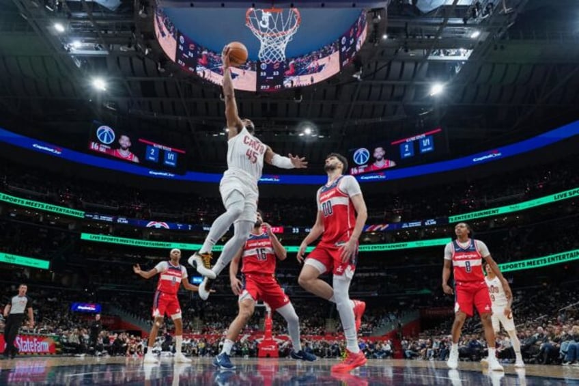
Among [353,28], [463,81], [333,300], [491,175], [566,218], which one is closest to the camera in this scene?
[333,300]

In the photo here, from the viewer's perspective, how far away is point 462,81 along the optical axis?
23.2 metres

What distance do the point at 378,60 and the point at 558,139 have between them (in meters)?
16.3

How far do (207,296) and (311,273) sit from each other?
1.24m

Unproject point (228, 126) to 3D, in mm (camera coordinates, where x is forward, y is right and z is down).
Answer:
(5238, -729, -790)

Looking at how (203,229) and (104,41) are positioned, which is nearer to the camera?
(104,41)

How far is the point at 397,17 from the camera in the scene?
57.6 feet

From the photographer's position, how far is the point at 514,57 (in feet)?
69.8

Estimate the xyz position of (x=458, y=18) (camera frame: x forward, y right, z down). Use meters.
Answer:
(17.98, 6.92, -7.16)

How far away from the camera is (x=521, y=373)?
20.4 feet

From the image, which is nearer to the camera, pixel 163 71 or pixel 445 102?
pixel 163 71

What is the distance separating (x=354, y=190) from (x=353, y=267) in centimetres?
88

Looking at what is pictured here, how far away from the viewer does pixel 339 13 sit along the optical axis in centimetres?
1827

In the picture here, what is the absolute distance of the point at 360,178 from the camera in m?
32.6

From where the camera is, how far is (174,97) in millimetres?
25219

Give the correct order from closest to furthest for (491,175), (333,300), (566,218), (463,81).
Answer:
(333,300) → (463,81) → (566,218) → (491,175)

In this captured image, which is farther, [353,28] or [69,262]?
[69,262]

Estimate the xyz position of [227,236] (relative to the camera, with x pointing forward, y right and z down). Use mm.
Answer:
(35625, -5012, 3544)

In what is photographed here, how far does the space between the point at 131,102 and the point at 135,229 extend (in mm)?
13022

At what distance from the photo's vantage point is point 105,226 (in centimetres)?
3584

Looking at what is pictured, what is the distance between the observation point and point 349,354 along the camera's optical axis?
5.02 m

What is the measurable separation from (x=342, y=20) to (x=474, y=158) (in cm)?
1869

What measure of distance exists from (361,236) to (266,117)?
14.6 metres
